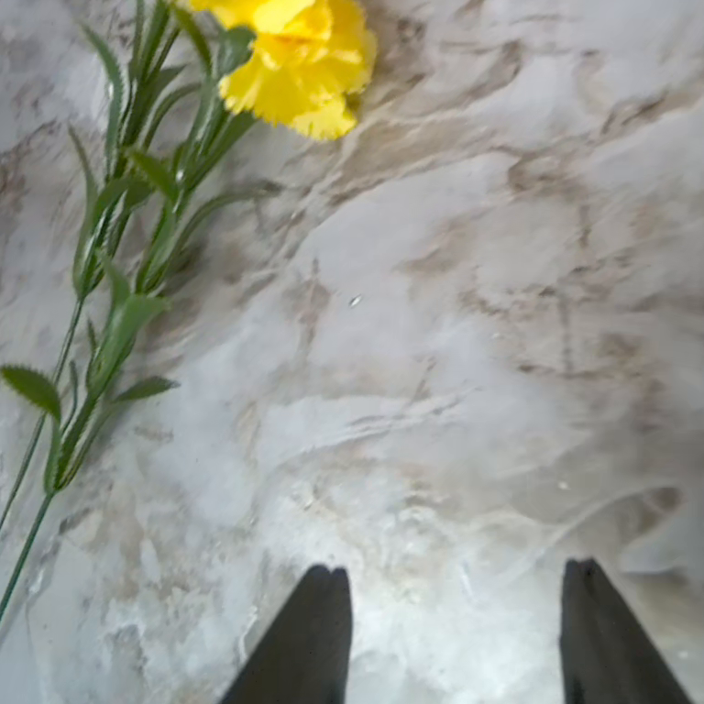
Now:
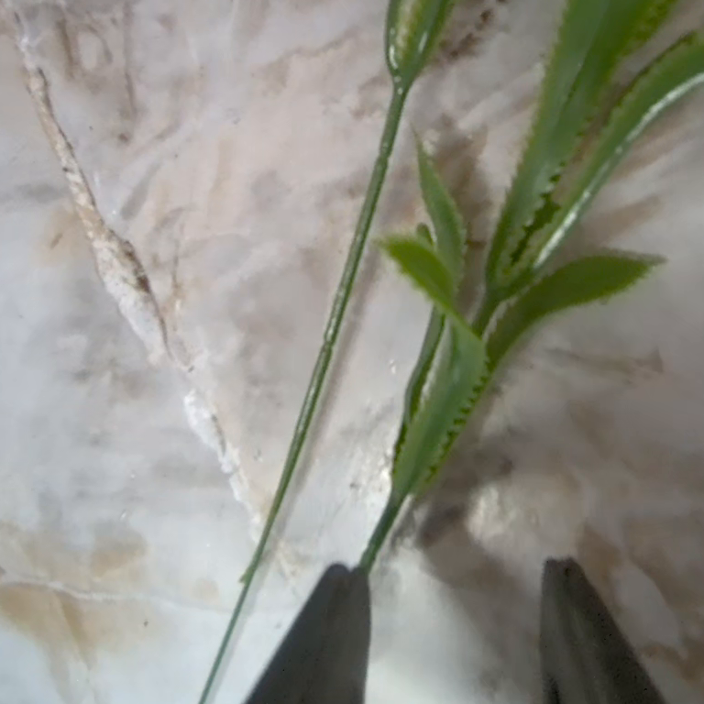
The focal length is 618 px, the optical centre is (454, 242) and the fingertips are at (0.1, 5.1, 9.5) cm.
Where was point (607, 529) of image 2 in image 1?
[142, 520]
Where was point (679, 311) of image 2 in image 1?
[182, 410]
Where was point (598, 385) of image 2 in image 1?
[149, 445]
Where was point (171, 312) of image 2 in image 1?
out of view
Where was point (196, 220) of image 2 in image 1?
[13, 348]
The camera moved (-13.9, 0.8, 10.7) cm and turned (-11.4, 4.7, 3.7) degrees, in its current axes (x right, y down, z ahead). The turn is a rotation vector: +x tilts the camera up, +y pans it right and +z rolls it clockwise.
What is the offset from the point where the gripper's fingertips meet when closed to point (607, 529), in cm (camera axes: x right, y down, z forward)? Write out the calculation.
Same point in image 1: (142, 520)
Lens distortion: small
Without the rotation = (142, 520) rotated by (11.4, -4.7, -3.7) degrees = (115, 411)
Parallax in x = 115 - 607 = -492 px
Pixels from centre = 115 - 454 = -339 px
Depth = (focal length × move right - pixels from centre × move ahead) / parallax = (618 × (-13.9) - (-339) × 10.7) / (-492) = (-8590.2 - (-3627.3)) / (-492) = -4962.9 / (-492) = 10.1 cm
Right of the camera ≈ 2.5 cm
Down from the camera ≈ 4.4 cm
From the fingertips = (right, down, depth) - fingertips = (2.5, 4.4, 10.1) - (0.1, 5.1, 9.5) = (2.4, -0.7, 0.6) cm
Between the fingers? maybe
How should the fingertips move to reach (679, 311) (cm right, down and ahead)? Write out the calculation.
Same point in image 1: (182, 410)
Lens distortion: small
Without the rotation = (182, 410) rotated by (11.4, -4.7, -3.7) degrees = (138, 306)
Parallax in x = 138 - 679 = -541 px
Pixels from centre = 138 - 454 = -316 px
Depth = (focal length × move right - pixels from centre × move ahead) / parallax = (618 × (-13.9) - (-316) × 10.7) / (-541) = (-8590.2 - (-3381.2)) / (-541) = -5209 / (-541) = 9.6 cm
Right of the camera = (x - centre x) × depth / focal length = (679 - 454) × 9.6 / 618 = 3.5 cm
Down from the camera = (y - centre y) × depth / focal length = (311 - 242) × 9.6 / 618 = 1.1 cm
From the fingertips = (right, down, depth) - fingertips = (3.5, 1.1, 9.6) - (0.1, 5.1, 9.5) = (3.4, -4.0, 0.1) cm
Between the fingers? no
